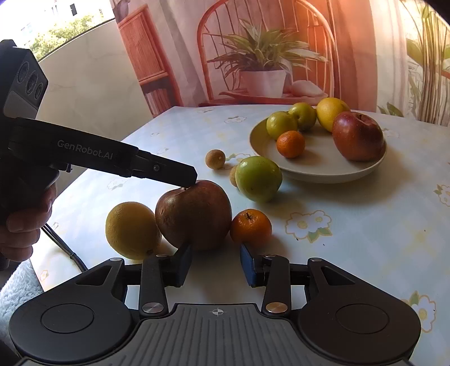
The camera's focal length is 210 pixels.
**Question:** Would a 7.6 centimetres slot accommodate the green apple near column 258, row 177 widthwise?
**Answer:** yes

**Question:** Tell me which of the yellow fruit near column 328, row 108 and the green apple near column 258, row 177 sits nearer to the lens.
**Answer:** the green apple

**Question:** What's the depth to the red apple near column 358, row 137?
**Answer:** 18.6 centimetres

